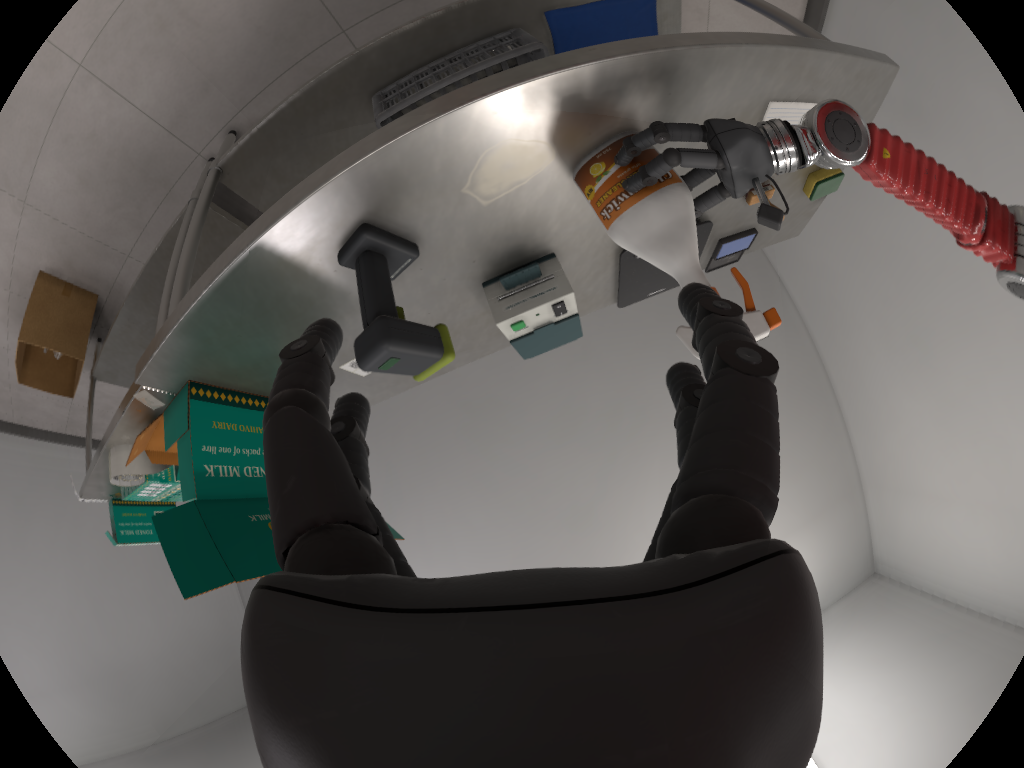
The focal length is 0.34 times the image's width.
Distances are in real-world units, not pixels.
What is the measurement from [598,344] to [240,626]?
438.2 cm

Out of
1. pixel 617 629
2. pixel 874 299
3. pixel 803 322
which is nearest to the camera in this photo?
pixel 617 629

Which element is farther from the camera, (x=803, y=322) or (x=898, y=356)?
(x=803, y=322)

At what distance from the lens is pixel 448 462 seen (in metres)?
2.15

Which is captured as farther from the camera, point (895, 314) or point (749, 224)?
point (895, 314)

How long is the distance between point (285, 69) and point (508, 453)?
2092 mm

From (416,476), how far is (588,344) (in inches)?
54.60

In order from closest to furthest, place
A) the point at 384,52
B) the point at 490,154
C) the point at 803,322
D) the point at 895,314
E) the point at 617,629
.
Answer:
the point at 617,629 → the point at 490,154 → the point at 384,52 → the point at 895,314 → the point at 803,322

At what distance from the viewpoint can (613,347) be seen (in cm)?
202.9

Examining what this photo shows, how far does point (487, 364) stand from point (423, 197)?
1.88m

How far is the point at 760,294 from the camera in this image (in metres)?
1.83

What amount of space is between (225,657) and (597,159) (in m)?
4.46

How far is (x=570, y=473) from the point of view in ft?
6.40

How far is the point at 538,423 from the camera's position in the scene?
2.06 m

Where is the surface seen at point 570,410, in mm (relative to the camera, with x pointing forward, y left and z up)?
(2023, -342, -155)

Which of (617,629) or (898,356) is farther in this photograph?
(898,356)

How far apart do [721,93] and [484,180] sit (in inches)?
12.42

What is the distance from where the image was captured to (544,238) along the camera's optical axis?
0.48 metres

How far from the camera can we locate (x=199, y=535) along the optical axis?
331mm

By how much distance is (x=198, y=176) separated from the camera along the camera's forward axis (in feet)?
2.22

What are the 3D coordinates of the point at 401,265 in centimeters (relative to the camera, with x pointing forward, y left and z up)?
(39.7, 13.5, 14.5)

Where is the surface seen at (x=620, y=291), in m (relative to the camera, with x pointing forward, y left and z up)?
(0.682, -0.224, 0.191)

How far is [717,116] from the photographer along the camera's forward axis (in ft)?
0.97
